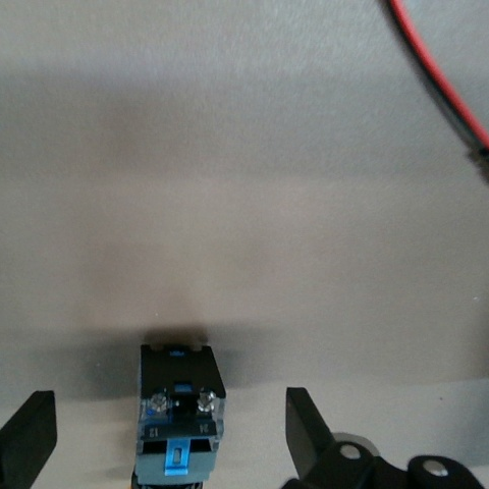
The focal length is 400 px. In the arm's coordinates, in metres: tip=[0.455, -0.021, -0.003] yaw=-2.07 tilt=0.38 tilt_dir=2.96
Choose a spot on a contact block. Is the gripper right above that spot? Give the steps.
Contact block: pixel (177, 418)
Spot straight below the gripper: (173, 398)
Error right in the picture ≈ 0.001 m
Error up in the picture ≈ 0.015 m (as if seen from straight overhead; perspective puts the point's pixel below the landing spot)
Picture right, in the arm's axes = (cos(yaw), sin(yaw)) = (cos(-2.07), sin(-2.07)) = (-0.479, -0.878)
Picture up, in the arm's axes = (-sin(yaw), cos(yaw)) = (0.878, -0.479)
Move = error right · picture right + error up · picture up = 0.001 · (-0.479, -0.878) + 0.015 · (0.878, -0.479) = (0.013, -0.008) m
New position = tip + move = (0.455, -0.021) + (0.013, -0.008) = (0.468, -0.029) m
Distance to move = √(0.013² + (-0.008)²) = 0.015 m
Lined up (within 0.02 m)? 0.015 < 0.02, so yes
